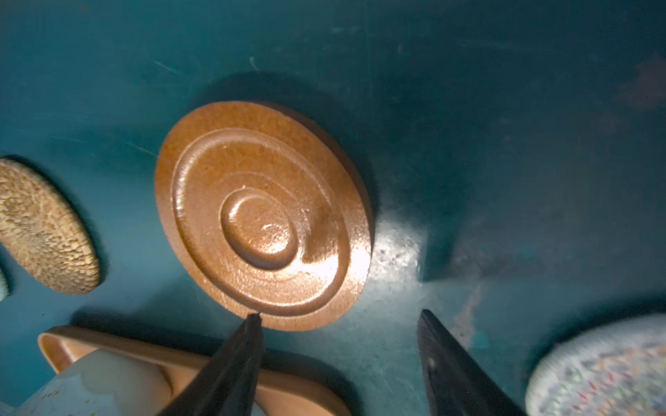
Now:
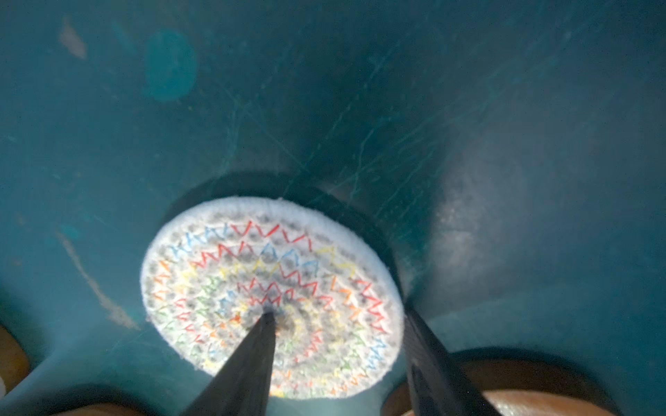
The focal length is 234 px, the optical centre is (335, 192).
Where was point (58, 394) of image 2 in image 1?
[267, 349]
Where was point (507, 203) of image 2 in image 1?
out of view
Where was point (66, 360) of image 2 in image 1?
[327, 333]
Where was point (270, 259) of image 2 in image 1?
out of view
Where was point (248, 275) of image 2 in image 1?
out of view
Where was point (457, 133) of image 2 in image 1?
out of view
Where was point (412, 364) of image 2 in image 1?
on the gripper
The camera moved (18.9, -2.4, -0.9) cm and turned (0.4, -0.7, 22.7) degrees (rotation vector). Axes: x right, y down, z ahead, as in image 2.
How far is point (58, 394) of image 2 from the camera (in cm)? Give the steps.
Same point in image 1: (267, 349)
Lens distortion: small, but non-square pixels can throw off triangulation
Depth by eye ≈ 16.2 cm
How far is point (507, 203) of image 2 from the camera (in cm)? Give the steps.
Same point in image 1: out of view, so can't triangulate
Depth by eye ≈ 7.1 cm
